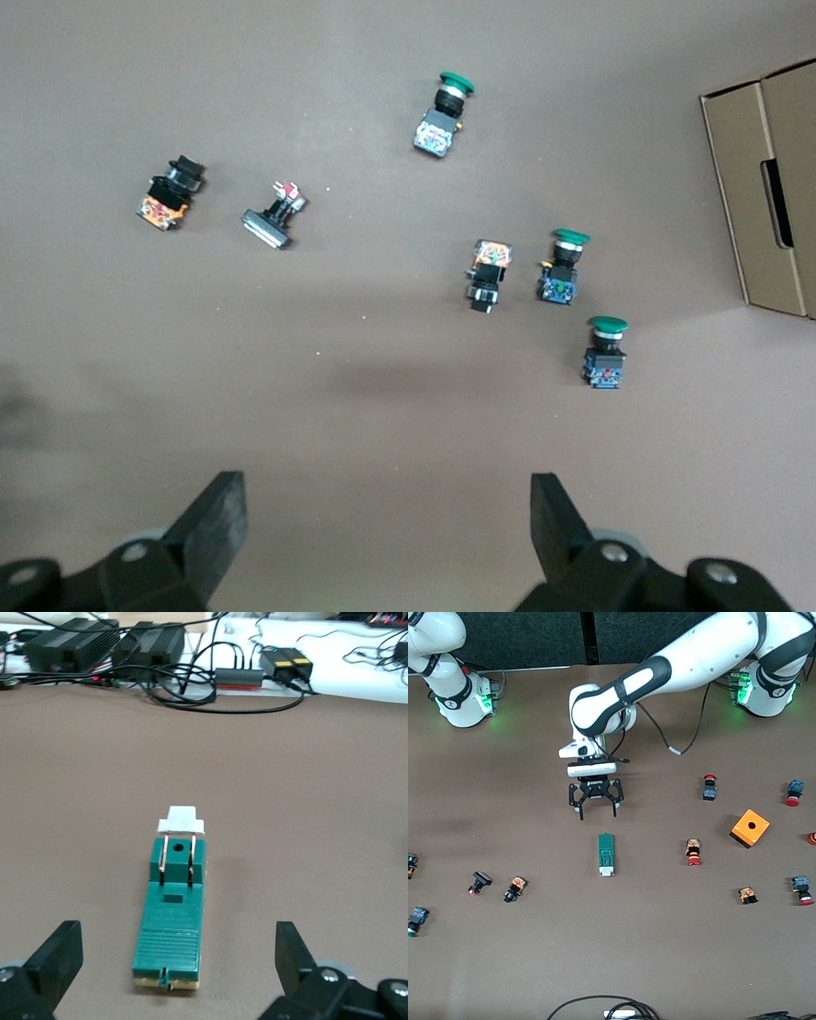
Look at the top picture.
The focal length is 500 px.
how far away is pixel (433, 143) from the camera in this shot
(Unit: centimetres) That's 50.0 centimetres.
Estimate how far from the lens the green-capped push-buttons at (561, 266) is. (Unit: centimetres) The camera is 53.6 centimetres from the green-capped push-buttons at (561, 266).
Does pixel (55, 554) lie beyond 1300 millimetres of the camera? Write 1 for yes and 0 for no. 0
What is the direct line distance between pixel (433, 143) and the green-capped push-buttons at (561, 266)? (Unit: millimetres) Looks like 190 millimetres.
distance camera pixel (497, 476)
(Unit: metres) It's roughly 0.602 metres from the lens.
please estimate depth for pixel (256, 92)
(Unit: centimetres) About 50.6 centimetres.
